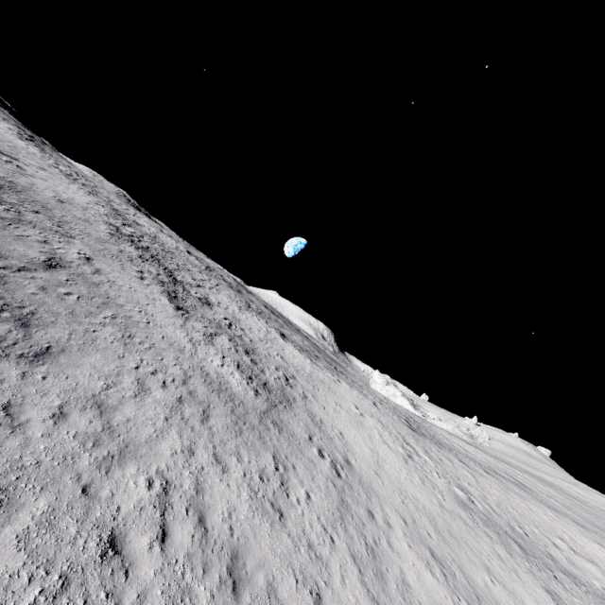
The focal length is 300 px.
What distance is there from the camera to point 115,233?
2973 centimetres

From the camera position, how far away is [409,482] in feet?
59.9

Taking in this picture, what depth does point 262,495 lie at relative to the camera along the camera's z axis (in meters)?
10.1

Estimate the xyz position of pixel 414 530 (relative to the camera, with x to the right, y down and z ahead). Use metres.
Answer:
(5.10, 10.39, 13.77)

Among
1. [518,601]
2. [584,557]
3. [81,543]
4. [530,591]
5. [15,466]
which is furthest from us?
[584,557]

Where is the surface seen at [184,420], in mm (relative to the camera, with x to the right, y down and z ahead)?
(-4295, 4295, 11039)

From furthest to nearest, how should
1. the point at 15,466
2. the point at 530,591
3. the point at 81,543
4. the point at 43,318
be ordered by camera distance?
the point at 530,591
the point at 43,318
the point at 15,466
the point at 81,543

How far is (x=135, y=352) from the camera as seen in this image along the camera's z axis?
508 inches

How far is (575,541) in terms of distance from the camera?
23.2m

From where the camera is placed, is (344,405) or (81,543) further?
(344,405)

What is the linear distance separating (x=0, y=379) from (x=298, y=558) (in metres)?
9.47

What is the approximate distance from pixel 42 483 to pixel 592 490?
87.3m

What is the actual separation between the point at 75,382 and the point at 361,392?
31619 millimetres

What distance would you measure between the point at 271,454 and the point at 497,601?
437 inches

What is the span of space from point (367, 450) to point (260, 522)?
11.6 metres

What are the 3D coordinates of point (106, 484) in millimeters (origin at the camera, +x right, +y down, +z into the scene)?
(-4696, 4357, 7242)

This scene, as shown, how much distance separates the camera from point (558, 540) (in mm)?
21781

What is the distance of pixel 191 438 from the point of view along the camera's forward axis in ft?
34.2

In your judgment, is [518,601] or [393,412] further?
[393,412]

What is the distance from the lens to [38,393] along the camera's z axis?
8.16 metres

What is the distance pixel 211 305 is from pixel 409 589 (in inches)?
952

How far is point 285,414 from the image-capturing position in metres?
16.7

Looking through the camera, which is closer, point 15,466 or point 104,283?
point 15,466
